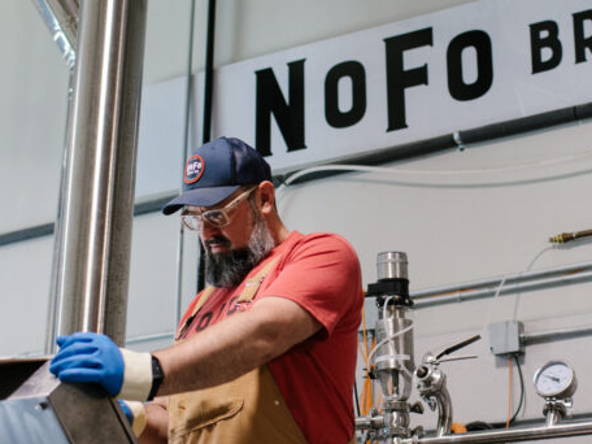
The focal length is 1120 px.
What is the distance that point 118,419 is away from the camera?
5.19ft

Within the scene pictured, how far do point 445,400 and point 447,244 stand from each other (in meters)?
0.72

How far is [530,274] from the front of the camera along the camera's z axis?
11.3 feet

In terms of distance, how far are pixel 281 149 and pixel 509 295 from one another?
1.10 meters

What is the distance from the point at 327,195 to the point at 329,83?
42cm

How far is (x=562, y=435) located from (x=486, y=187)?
1130 mm

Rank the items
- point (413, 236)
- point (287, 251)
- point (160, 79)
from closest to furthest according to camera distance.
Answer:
point (287, 251) < point (413, 236) < point (160, 79)

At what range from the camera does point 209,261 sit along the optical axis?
7.76ft

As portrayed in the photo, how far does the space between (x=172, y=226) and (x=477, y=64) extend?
1.36m

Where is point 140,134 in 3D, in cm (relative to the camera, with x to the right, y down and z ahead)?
(-62, -35, 454)

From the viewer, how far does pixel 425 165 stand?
3790 millimetres

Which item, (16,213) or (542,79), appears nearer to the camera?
(542,79)

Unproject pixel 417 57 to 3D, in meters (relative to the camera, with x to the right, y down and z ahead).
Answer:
(0.42, -0.57, 3.88)

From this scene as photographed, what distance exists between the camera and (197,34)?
4559mm

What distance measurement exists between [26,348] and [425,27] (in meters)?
2.02

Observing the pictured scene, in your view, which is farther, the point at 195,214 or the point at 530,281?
the point at 530,281

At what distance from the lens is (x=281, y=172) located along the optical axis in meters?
4.12

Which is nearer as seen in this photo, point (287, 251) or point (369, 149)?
point (287, 251)

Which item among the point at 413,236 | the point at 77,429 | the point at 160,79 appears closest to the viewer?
the point at 77,429

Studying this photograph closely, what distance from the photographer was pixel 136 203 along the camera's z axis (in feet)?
14.6

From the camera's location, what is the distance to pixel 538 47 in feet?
11.8

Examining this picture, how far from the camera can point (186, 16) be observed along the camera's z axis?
463 centimetres

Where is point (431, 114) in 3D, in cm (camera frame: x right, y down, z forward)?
(46, -37, 380)
